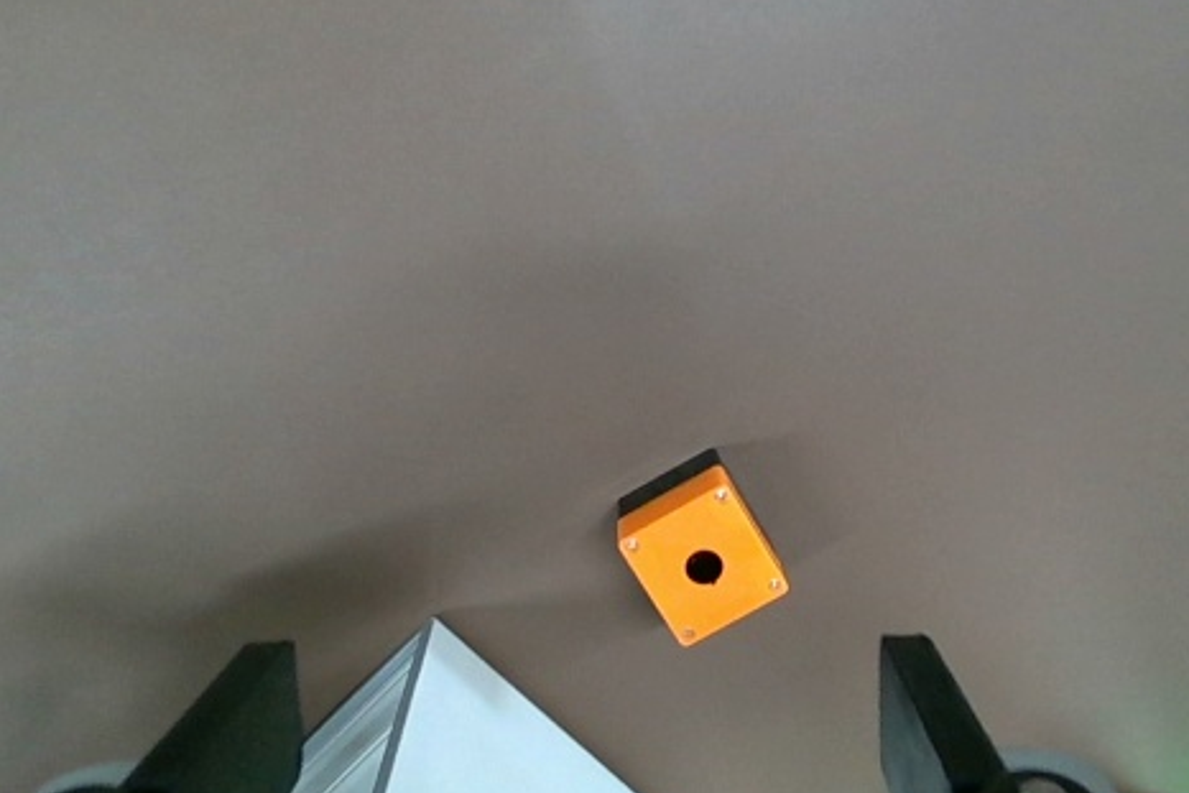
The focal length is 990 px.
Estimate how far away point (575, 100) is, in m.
0.570
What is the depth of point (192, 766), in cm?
11.6
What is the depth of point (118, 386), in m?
0.594
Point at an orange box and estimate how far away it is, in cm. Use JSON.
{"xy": [695, 549], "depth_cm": 56.1}
